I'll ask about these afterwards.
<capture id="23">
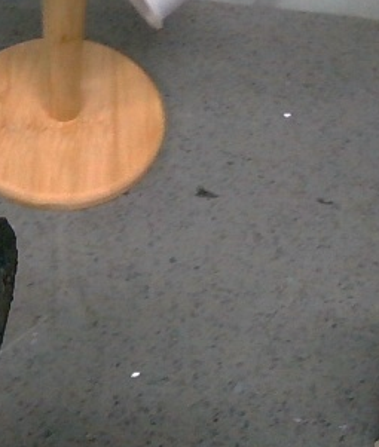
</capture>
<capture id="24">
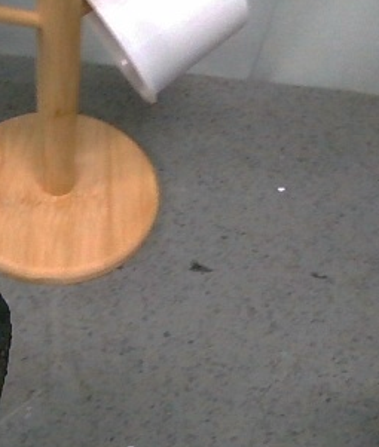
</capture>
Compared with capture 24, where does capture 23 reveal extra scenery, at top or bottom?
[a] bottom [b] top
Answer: [a] bottom
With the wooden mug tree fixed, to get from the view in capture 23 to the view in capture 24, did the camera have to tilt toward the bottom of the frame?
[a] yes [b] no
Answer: [b] no
